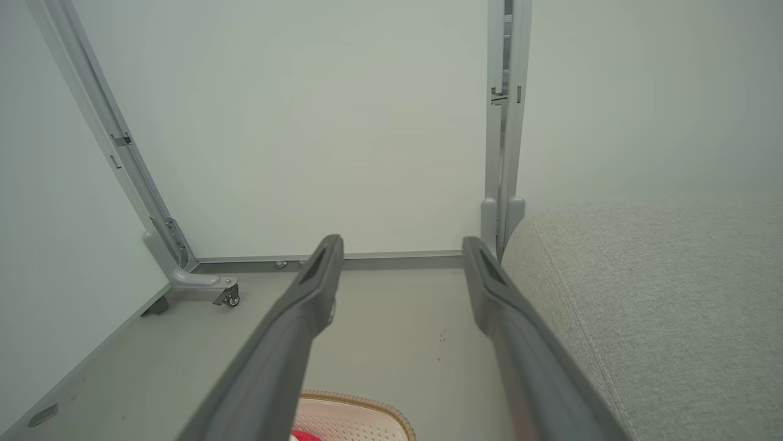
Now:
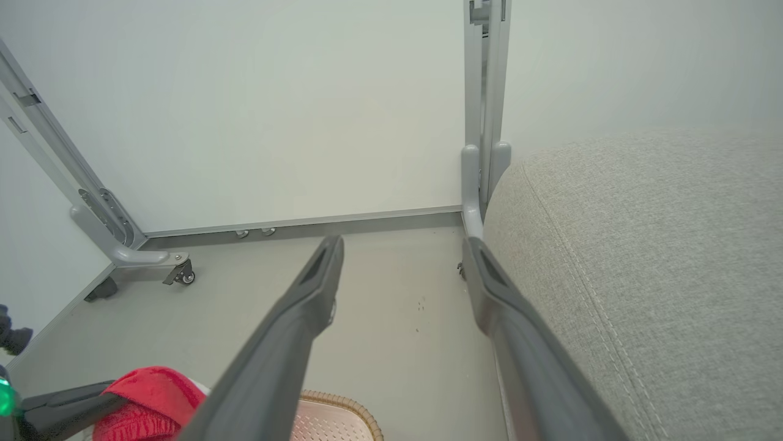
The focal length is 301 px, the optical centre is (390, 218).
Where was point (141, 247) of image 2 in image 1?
[192, 271]
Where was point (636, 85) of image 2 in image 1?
[633, 154]
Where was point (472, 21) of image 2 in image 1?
[493, 101]
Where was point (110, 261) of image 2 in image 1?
[168, 281]
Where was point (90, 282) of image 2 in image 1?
[149, 299]
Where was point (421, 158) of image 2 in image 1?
[445, 207]
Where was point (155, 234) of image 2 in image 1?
[205, 259]
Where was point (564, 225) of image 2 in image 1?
[562, 268]
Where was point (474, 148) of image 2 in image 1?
[493, 200]
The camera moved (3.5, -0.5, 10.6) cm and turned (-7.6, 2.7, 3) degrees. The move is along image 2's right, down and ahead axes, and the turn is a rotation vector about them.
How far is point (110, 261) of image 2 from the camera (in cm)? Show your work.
Match in image 1: (168, 281)
Lens distortion: too large to triangulate
Depth ≈ 76.4 cm
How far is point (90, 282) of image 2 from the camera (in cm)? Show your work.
Match in image 1: (149, 299)
Lens distortion: too large to triangulate
Depth ≈ 71.4 cm
